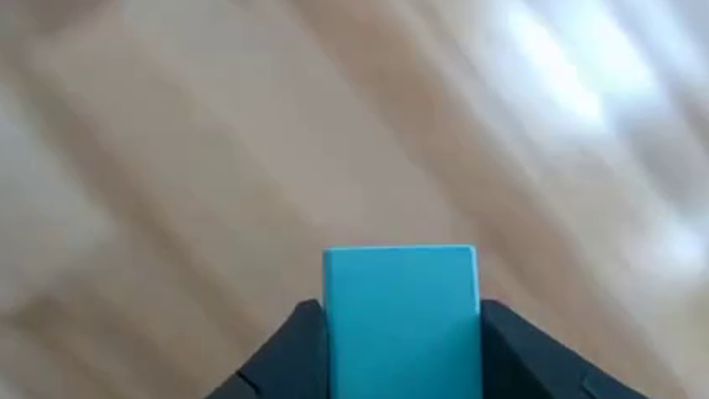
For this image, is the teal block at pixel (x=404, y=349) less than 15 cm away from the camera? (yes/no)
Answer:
yes
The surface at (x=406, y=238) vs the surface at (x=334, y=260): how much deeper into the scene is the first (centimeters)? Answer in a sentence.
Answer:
The distance from the camera to the surface at (x=406, y=238) minus the distance to the surface at (x=334, y=260) comes out to 8.6 cm.
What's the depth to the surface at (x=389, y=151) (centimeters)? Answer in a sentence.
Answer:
Along the camera's viewing axis, the surface at (x=389, y=151) is 18.9 cm out.
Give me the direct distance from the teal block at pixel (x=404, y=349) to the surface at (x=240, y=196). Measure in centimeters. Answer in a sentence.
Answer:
A straight line from the teal block at pixel (x=404, y=349) to the surface at (x=240, y=196) would be 8.5 cm long.
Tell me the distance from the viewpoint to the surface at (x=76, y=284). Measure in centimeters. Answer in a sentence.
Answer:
The surface at (x=76, y=284) lies at roughly 13.8 cm from the camera.
